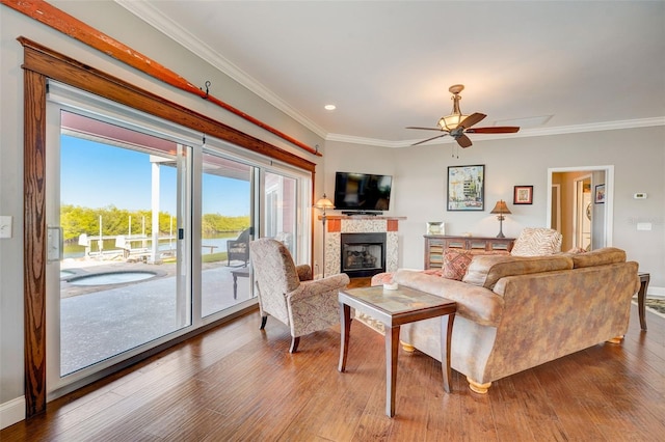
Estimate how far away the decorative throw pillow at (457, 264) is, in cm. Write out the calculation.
Edges: (442, 254), (474, 254)
Actual size: about 25.5 cm
Apparent size = 474 - 442 = 32 px
Focal length: about 290 px
Depth = focal length * actual size / apparent size = 290 * 25.5 / 32 = 231.1 cm
